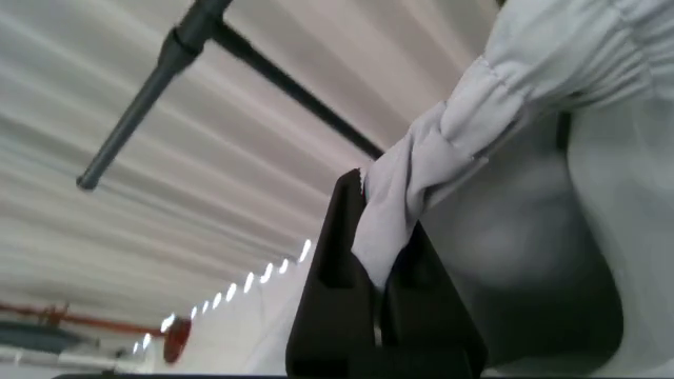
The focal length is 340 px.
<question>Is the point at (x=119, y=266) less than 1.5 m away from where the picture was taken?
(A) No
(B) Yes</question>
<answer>A</answer>
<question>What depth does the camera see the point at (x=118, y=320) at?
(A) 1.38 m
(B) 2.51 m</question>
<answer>B</answer>
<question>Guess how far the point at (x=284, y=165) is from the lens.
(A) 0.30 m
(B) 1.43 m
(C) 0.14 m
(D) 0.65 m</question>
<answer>B</answer>
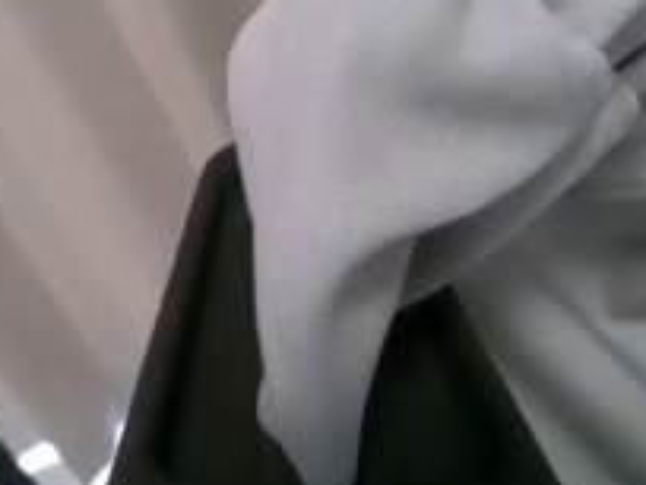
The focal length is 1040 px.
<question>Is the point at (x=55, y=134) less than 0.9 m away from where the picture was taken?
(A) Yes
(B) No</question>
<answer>B</answer>
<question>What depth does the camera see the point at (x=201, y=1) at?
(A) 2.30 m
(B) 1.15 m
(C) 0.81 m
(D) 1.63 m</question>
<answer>B</answer>
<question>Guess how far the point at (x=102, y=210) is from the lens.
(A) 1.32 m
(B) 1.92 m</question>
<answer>A</answer>
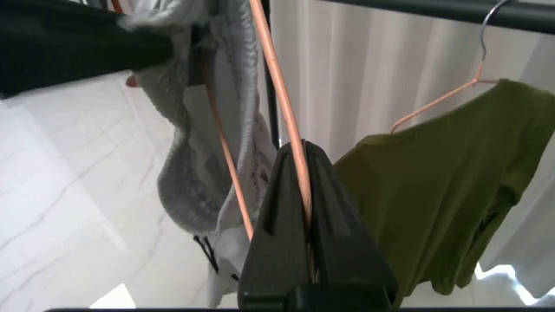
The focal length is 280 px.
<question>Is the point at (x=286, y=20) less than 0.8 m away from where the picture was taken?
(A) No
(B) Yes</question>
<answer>A</answer>
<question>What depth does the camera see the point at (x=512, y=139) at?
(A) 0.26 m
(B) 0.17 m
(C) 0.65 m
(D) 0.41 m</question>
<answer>D</answer>
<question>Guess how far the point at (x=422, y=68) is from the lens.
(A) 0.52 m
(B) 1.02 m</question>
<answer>B</answer>
